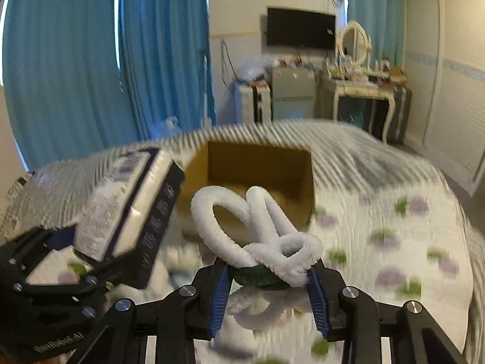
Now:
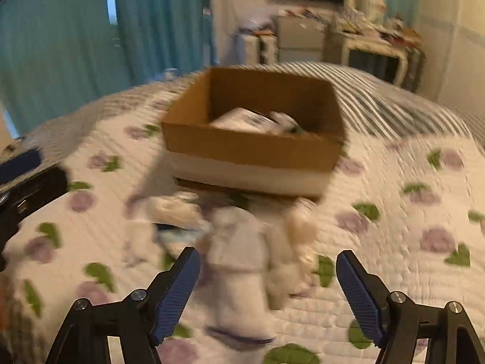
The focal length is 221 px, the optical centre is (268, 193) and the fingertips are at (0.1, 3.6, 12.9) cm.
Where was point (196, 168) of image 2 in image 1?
[198, 225]
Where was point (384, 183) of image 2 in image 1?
[354, 233]
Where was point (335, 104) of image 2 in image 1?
[310, 171]
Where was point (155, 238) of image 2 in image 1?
[168, 280]
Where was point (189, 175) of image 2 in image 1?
[193, 231]
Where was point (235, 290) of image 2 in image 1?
[230, 318]
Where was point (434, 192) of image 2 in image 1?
[396, 238]
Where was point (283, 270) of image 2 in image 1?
[265, 305]
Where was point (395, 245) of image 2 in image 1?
[354, 283]
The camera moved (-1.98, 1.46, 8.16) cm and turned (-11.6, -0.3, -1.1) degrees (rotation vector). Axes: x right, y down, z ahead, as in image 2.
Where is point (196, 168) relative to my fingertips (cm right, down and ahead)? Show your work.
Same point in image 1: (198, 225)
Lens distortion: too large to triangulate
Depth ~ 26.2 cm
Right of the camera ~ -8.9 cm
Down from the camera ~ -3.0 cm
Offset = (right, down, depth) - fingertips = (-8.9, -3.0, 26.2) - (0.1, 3.6, 12.9) = (-9.0, -6.6, 13.3) cm
Is that point where the fingertips would close? no
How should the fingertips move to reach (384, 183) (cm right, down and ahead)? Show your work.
Same point in image 1: (354, 233)
Lens distortion: too large to triangulate
Depth ~ 31.5 cm
Right of the camera ~ 18.3 cm
Down from the camera ~ -1.5 cm
Offset = (right, down, depth) - fingertips = (18.3, -1.5, 31.5) - (0.1, 3.6, 12.9) = (18.2, -5.1, 18.6) cm
Is that point where the fingertips would close? no
